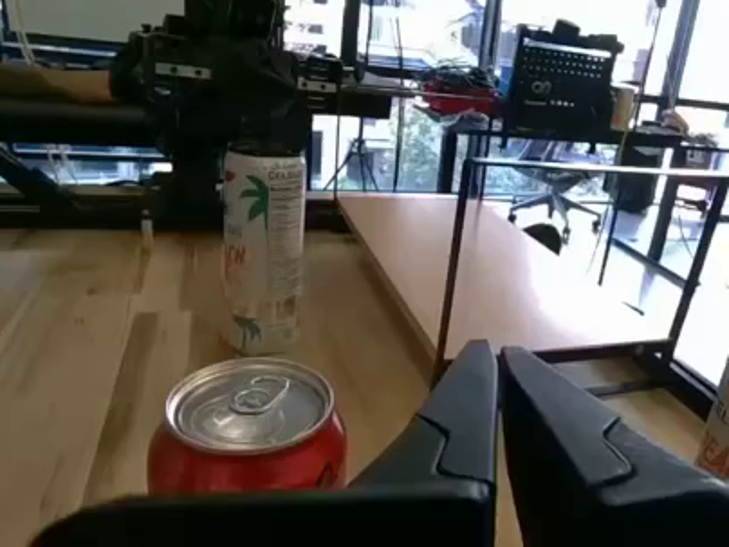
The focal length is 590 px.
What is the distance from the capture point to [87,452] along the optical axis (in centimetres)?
36.3

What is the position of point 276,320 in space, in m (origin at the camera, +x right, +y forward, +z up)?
(-0.064, 0.462, -0.036)

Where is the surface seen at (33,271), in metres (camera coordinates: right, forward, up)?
(-0.303, 0.595, 0.002)

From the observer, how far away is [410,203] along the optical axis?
74.9 cm

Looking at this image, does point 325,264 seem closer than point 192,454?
No

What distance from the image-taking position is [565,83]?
7.576 feet

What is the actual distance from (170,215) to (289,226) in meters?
0.331

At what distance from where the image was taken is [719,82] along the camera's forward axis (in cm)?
388.9

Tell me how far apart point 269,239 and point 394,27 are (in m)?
3.109

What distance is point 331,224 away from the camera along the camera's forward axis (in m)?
0.773

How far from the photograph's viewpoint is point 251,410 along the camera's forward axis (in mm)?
199

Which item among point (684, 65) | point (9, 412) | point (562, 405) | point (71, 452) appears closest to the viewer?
point (562, 405)

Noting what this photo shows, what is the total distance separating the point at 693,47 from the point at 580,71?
2.163 m

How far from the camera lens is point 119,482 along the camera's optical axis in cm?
34.2

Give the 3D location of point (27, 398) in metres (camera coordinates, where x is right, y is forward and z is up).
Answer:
(-0.211, 0.409, -0.079)

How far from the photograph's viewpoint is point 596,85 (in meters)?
2.333

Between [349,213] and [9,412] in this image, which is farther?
[349,213]

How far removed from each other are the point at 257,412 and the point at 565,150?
2.707m

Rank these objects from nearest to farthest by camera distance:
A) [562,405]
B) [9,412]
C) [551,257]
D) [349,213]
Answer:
1. [562,405]
2. [9,412]
3. [551,257]
4. [349,213]

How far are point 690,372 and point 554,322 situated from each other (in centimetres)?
11.7

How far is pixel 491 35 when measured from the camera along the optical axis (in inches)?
133.52

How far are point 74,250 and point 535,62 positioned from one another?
2.053 meters

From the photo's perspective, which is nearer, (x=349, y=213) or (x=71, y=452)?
(x=71, y=452)
